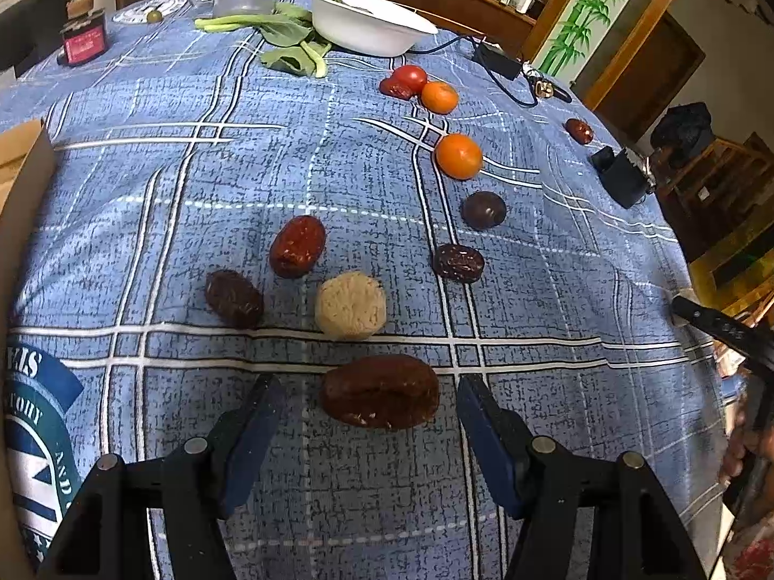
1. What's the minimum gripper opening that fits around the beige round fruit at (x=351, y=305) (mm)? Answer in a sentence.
Measured across, the beige round fruit at (x=351, y=305) comes to 29 millimeters.
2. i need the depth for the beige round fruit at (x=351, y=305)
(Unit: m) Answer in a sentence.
Measured from the camera, the beige round fruit at (x=351, y=305) is 0.130 meters away.
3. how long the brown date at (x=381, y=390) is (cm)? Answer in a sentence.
Tip to tip, the brown date at (x=381, y=390) measures about 4.6 centimeters.
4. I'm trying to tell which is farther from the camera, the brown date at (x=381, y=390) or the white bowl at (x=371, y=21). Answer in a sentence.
Between the brown date at (x=381, y=390) and the white bowl at (x=371, y=21), the one lying at greater depth is the white bowl.
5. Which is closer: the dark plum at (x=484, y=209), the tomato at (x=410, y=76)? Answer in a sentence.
In the depth comparison of the dark plum at (x=484, y=209) and the tomato at (x=410, y=76), the closer one is the dark plum.
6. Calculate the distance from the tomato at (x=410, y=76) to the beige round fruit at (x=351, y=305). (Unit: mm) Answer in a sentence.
The direct distance between the tomato at (x=410, y=76) and the beige round fruit at (x=351, y=305) works out to 231 millimeters.
